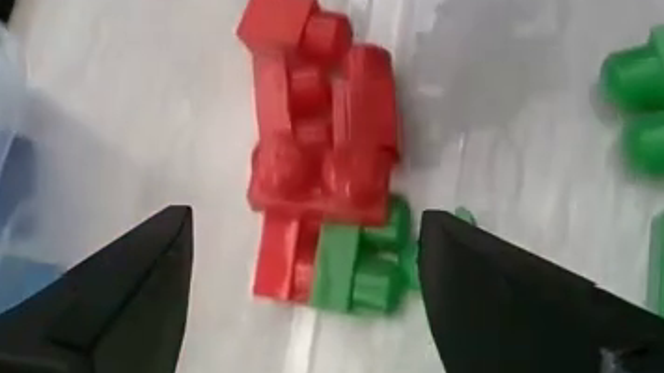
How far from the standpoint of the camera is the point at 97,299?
69 millimetres

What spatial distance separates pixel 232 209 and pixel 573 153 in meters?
0.179

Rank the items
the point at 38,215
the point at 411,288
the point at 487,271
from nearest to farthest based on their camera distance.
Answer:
the point at 487,271
the point at 38,215
the point at 411,288

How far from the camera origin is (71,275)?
0.244 ft

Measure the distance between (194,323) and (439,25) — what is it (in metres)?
0.215

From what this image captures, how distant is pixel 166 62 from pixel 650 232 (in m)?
0.279

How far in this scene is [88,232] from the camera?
0.315m

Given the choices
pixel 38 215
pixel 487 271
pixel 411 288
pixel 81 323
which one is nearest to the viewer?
pixel 81 323

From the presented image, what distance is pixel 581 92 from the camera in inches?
12.74

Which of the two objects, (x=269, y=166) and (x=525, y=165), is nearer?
(x=269, y=166)

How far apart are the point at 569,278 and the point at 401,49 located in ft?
0.912

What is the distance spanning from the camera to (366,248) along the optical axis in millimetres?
301

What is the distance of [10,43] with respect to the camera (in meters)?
0.219

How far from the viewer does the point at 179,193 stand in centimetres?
35.3

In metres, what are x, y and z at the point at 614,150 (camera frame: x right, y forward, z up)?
(0.134, 0.314, 0.019)

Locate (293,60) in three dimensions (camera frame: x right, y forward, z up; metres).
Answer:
(-0.021, 0.327, 0.069)

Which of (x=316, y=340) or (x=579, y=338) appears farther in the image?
(x=316, y=340)

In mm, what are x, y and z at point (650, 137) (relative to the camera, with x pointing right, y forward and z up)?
(138, 289, 23)

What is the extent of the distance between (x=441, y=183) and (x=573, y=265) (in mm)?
71

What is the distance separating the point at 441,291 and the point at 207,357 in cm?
25.4

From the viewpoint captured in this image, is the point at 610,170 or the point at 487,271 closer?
the point at 487,271

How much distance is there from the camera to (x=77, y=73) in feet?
1.272

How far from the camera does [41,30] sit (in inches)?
15.90
